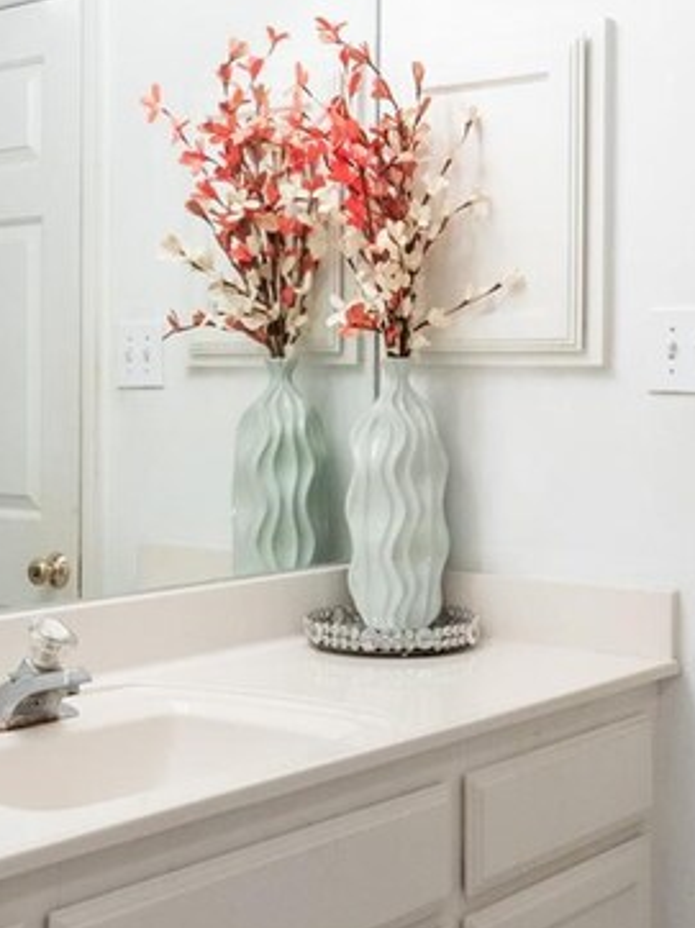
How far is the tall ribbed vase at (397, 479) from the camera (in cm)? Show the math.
Edge pixels: (393, 356), (400, 632)
Physical size ≈ 37.5 cm
Apparent size = √((400 - 393)² + (632 - 356)²) = 276 px
Focal length ≈ 1390 px
Distance = focal length · physical size / apparent size = 1390 · 37.5 / 276 = 188.9 cm
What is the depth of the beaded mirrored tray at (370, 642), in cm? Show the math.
Edge pixels: (304, 631), (480, 631)
Physical size ≈ 23.4 cm
Apparent size = 480 - 304 = 176 px
Distance = focal length · physical size / apparent size = 1390 · 23.4 / 176 = 184.8 cm
